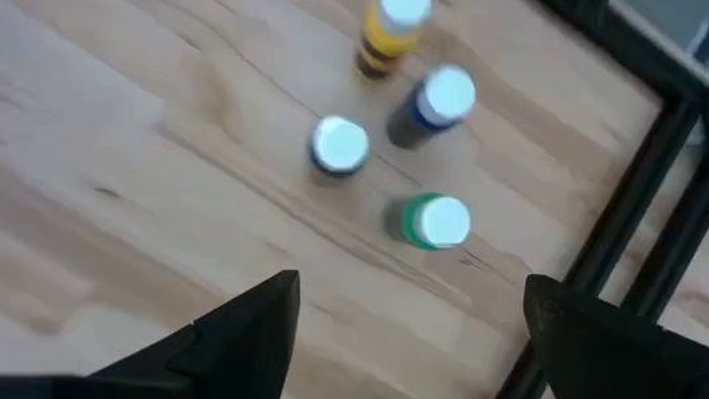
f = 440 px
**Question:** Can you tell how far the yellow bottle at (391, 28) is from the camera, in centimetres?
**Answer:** Roughly 24.3 cm

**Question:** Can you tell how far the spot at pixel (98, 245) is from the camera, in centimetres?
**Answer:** Roughly 30.1 cm

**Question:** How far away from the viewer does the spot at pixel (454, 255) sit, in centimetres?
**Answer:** Roughly 33.0 cm

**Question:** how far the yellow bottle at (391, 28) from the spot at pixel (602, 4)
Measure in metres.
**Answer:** Roughly 0.193 m

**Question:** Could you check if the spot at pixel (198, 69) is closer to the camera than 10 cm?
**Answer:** No

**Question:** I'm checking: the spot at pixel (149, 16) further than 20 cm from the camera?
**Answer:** Yes

